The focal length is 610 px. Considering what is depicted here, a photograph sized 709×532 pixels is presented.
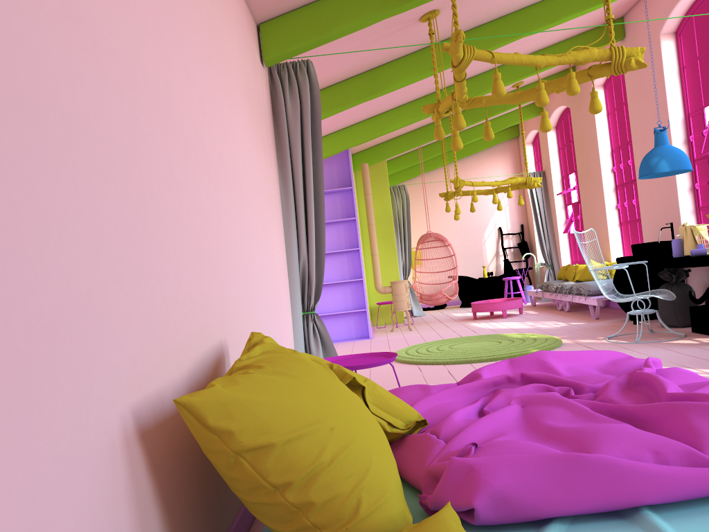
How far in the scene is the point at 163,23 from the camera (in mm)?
2207

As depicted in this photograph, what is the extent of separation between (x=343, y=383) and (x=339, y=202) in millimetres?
7485

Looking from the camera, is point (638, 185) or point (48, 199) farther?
point (638, 185)

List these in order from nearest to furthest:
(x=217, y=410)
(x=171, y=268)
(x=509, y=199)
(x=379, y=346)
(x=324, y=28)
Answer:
(x=217, y=410), (x=171, y=268), (x=324, y=28), (x=379, y=346), (x=509, y=199)

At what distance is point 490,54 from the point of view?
14.3 ft

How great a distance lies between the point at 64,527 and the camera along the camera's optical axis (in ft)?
3.88

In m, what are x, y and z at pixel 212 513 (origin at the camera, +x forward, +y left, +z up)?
(2.14, 0.49, -0.84)

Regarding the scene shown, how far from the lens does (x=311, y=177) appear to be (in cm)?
479

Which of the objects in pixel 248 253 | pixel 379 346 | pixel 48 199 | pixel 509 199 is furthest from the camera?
pixel 509 199

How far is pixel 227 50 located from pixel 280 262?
1572 mm

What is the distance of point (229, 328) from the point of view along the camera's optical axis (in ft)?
8.77

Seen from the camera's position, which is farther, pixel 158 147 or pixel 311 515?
pixel 158 147

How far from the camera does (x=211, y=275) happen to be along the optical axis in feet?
8.13

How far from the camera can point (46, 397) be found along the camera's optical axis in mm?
1174

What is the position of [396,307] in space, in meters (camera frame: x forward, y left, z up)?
(10.06, -0.69, -0.56)

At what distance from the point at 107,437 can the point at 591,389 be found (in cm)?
204

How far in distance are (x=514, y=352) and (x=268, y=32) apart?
379 centimetres

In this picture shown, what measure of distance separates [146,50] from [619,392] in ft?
7.13

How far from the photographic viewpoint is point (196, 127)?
2.50 meters

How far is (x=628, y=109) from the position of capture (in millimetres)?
9139

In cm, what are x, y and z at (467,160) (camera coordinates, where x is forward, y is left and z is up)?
(1475, -270, 271)

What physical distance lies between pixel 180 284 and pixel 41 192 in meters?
0.85

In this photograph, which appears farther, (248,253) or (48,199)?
(248,253)
